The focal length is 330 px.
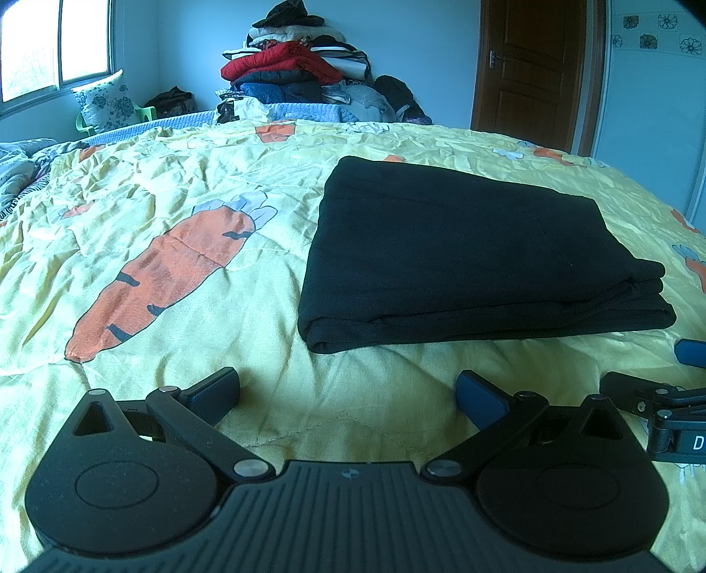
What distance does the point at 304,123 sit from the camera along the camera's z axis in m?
0.66

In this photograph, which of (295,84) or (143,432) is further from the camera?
(295,84)

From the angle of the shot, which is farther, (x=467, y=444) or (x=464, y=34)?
(x=464, y=34)

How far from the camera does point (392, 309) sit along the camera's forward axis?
0.511 ft

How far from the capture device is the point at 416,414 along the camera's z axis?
0.13m

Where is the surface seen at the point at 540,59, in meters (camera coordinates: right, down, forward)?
(1.357, -1.701, 1.585)

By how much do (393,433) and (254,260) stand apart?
150mm

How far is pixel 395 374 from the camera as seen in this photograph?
0.483ft

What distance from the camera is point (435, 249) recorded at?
19.4 centimetres

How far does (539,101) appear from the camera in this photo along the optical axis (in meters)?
1.79

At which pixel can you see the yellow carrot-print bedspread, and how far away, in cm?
(177,212), 28.5 cm

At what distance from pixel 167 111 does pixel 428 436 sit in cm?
272.2

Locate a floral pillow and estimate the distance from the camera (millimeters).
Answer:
(108,102), 1362 millimeters

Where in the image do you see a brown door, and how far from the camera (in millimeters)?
(534, 66), 1639 millimeters

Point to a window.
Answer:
[53,44]

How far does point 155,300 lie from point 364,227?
0.14 m

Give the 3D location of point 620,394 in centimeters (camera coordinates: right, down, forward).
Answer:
(13.3, 4.8, 11.6)

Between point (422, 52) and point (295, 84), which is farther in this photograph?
point (422, 52)

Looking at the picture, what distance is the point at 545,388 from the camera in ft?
0.46

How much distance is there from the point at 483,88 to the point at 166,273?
2.46m

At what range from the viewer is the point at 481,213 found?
236 millimetres

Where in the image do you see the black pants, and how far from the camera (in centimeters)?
(463, 256), 19.0 centimeters
